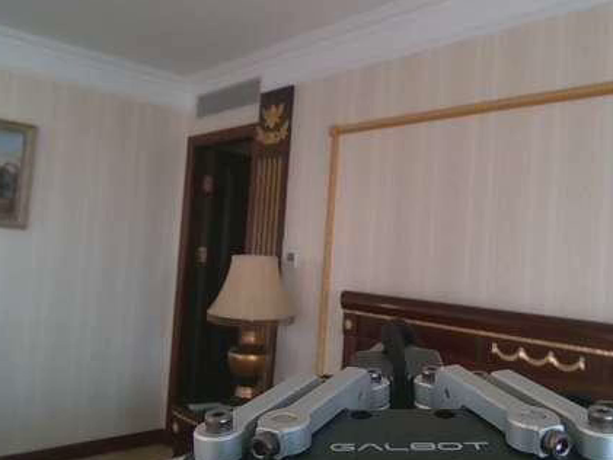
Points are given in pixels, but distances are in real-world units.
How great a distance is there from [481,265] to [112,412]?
264.2 cm

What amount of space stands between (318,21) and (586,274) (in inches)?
68.82

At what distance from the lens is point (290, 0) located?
259.7cm

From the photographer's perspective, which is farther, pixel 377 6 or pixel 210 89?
pixel 210 89

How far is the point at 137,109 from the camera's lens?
377.6cm

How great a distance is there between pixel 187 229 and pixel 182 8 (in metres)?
1.53

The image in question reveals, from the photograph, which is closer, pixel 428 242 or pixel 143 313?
pixel 428 242

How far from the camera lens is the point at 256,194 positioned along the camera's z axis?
3253 millimetres

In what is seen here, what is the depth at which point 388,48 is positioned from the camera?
2.59m

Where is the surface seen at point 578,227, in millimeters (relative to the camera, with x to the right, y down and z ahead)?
(908, -7, 1836)

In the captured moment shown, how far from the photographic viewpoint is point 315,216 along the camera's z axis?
2.89 metres

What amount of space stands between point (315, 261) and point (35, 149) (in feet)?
5.81

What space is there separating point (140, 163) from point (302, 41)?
1410 millimetres

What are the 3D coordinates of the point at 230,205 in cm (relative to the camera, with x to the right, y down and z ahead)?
(-49.7, -16.0, 389.6)

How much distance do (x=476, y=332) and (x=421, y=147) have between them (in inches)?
32.05

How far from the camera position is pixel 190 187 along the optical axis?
12.766ft

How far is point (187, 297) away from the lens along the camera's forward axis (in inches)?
152.09

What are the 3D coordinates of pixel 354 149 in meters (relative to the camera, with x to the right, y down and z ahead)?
(0.230, -0.382, 2.707)

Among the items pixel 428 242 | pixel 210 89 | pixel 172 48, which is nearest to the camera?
pixel 428 242

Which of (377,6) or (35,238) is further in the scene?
(35,238)

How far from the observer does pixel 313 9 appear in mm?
2662

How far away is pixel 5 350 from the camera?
3.32 metres

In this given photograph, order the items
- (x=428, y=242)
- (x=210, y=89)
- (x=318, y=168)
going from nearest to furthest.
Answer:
(x=428, y=242), (x=318, y=168), (x=210, y=89)
